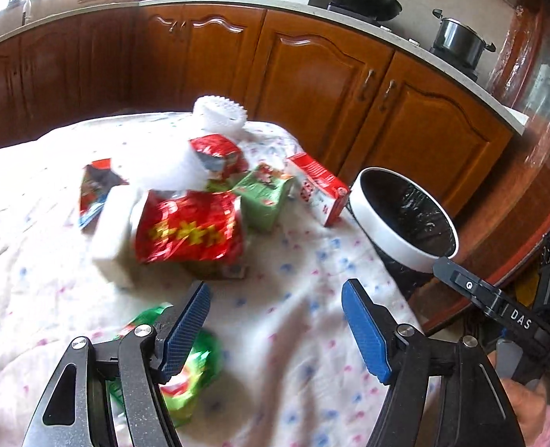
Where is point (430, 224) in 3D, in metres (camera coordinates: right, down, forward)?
(0.285, 0.003, 0.374)

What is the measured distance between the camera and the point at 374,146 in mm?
701

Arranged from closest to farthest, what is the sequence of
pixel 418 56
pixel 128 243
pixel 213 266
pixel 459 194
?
pixel 128 243, pixel 213 266, pixel 418 56, pixel 459 194

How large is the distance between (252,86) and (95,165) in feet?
2.48

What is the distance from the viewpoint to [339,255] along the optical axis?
0.847ft

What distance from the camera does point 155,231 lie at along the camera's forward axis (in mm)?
166

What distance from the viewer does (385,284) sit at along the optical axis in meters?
0.24

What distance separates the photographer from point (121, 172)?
0.26 m

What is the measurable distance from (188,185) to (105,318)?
0.14 meters

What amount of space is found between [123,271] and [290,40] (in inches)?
31.71

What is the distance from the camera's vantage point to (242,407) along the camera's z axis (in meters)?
0.13

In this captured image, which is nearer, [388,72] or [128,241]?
[128,241]

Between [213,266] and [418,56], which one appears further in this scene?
[418,56]

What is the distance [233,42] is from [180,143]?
781 millimetres

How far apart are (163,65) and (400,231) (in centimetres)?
123.0

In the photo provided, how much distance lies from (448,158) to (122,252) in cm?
80.9

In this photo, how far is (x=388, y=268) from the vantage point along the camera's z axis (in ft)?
0.91

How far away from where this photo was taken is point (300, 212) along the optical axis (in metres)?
0.29

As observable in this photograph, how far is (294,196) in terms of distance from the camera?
301 millimetres

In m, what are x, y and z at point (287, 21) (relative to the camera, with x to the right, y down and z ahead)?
(0.043, -0.656, 0.579)

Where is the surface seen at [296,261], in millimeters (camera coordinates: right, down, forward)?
(22, 38, 237)

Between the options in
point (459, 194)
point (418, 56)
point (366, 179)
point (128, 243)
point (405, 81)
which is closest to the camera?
point (128, 243)

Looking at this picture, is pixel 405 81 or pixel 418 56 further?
pixel 405 81
